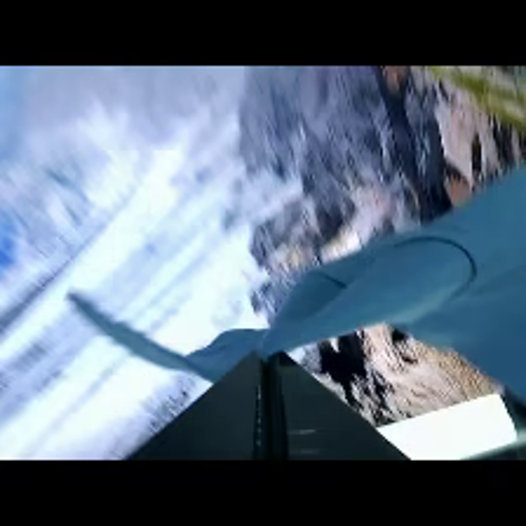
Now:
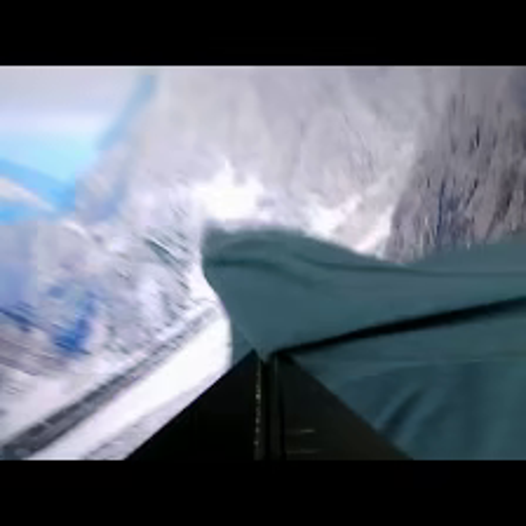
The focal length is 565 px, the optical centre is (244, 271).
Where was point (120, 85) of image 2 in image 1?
out of view
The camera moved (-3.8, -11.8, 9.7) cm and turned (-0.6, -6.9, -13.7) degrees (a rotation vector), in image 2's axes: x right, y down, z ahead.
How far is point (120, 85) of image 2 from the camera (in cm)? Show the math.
In image 1: out of view, so can't triangulate
Depth ≈ 39.2 cm
